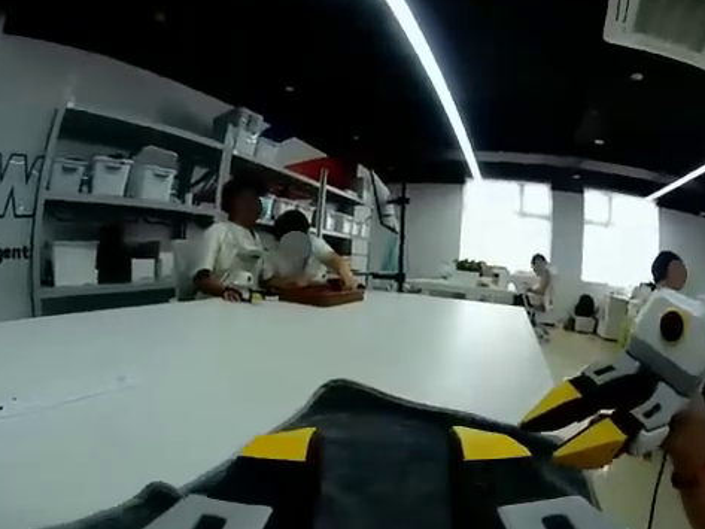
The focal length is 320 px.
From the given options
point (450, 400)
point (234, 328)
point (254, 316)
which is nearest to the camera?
point (450, 400)

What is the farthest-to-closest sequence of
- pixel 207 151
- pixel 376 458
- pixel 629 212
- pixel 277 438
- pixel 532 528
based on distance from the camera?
1. pixel 629 212
2. pixel 207 151
3. pixel 376 458
4. pixel 277 438
5. pixel 532 528

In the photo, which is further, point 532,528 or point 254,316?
point 254,316

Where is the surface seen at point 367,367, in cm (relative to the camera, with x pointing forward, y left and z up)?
(55.3, -2.6, -18.7)

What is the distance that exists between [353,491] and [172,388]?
1.011 ft

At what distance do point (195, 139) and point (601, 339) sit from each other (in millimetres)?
5842

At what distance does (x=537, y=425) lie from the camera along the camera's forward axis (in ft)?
0.47

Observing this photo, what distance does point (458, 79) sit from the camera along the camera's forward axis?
2.82 m

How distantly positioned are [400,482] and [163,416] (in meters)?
0.28

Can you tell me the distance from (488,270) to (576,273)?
2.65 metres

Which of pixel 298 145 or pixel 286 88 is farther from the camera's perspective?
pixel 298 145

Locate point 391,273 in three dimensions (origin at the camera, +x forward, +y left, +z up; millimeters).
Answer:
(2181, -268, -61)

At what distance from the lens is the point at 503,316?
47.13 inches

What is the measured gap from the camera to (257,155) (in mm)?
2786

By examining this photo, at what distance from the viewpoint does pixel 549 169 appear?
181.92 inches

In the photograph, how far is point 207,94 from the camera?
271.5 cm

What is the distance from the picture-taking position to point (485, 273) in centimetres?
354.9

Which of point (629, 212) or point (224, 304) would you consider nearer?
point (224, 304)

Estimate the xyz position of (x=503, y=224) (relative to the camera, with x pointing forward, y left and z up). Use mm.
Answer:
(5364, -2774, 793)

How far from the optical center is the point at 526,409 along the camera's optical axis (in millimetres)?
367

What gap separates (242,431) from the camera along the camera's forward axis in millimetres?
298

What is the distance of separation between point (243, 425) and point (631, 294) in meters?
5.65

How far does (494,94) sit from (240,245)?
314.7cm
